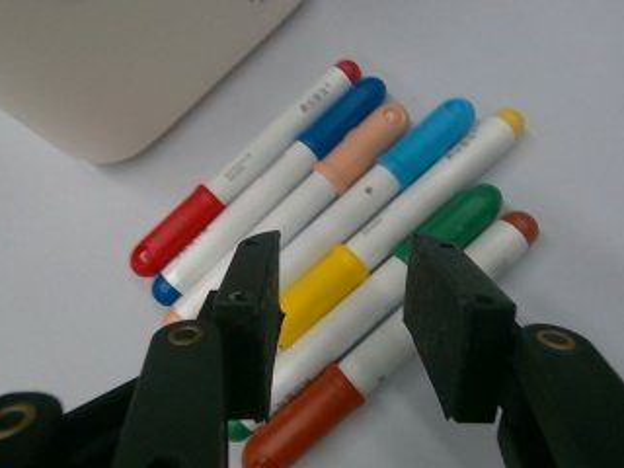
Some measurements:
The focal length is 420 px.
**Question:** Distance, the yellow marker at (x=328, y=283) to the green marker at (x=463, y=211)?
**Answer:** 5.7 centimeters

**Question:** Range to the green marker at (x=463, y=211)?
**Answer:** 15.8 centimeters

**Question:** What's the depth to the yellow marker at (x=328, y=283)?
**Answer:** 15.8 centimeters

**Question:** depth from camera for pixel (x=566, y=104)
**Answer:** 18.1 centimeters

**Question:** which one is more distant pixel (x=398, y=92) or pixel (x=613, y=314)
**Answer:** pixel (x=398, y=92)

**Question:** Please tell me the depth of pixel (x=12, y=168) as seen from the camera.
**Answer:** 22.4 centimeters

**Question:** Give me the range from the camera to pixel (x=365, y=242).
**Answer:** 16.1 centimeters

